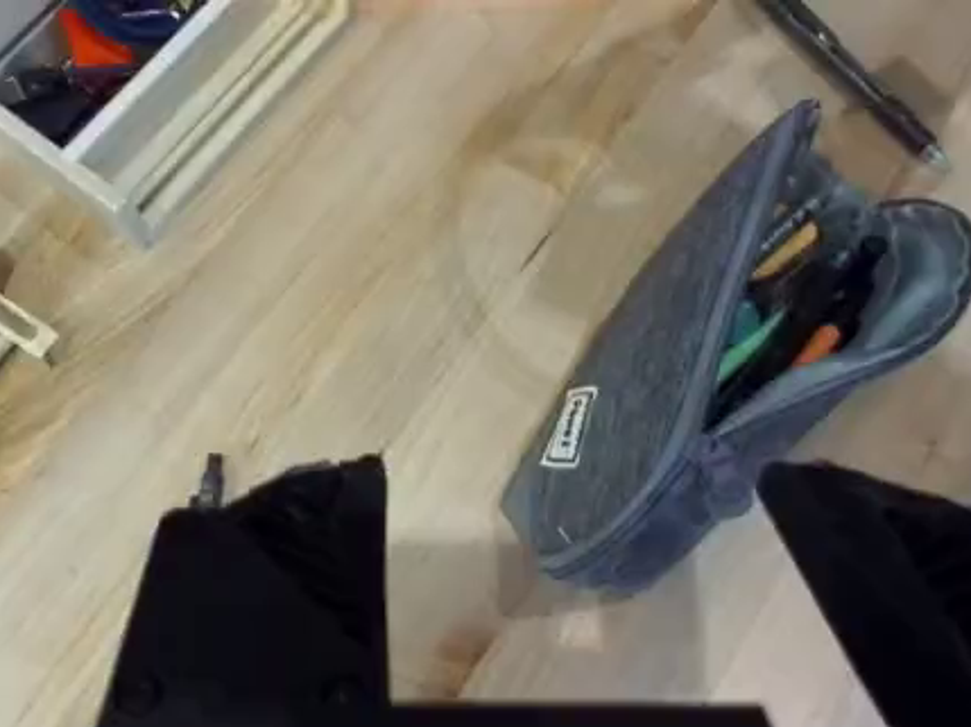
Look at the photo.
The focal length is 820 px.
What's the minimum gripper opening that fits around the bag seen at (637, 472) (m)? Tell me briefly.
The breadth of the bag seen at (637, 472) is about 0.094 m.

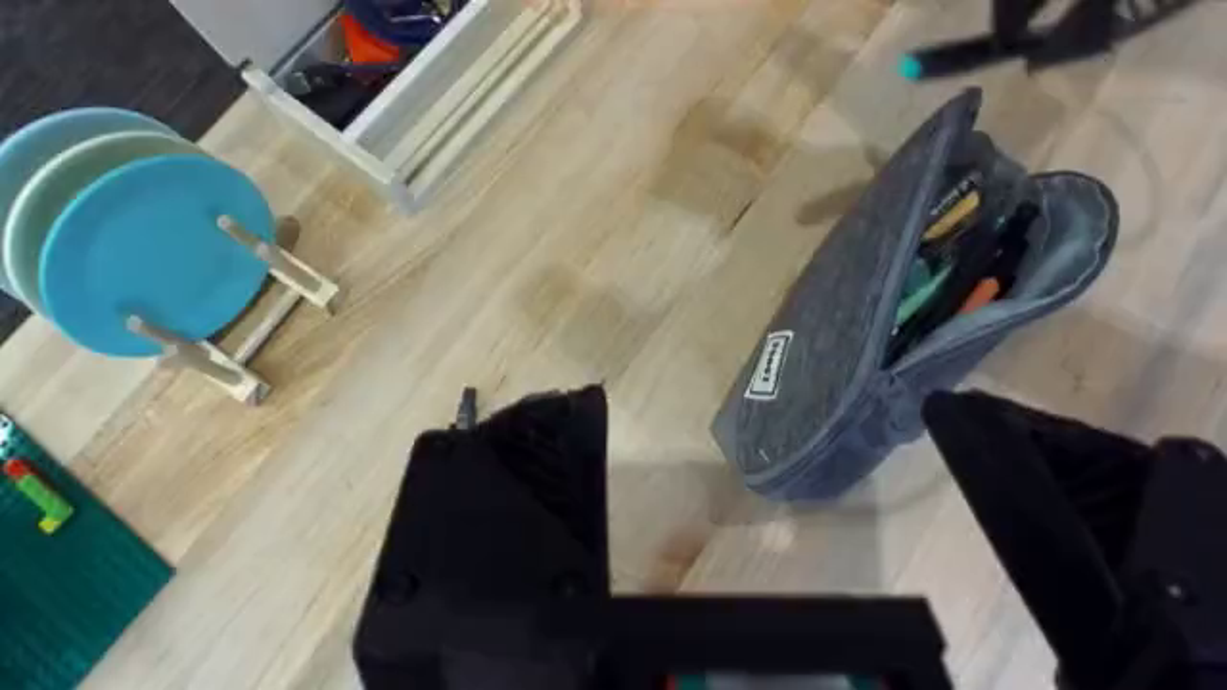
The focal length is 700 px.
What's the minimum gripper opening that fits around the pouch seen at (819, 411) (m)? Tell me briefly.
The breadth of the pouch seen at (819, 411) is about 0.093 m.

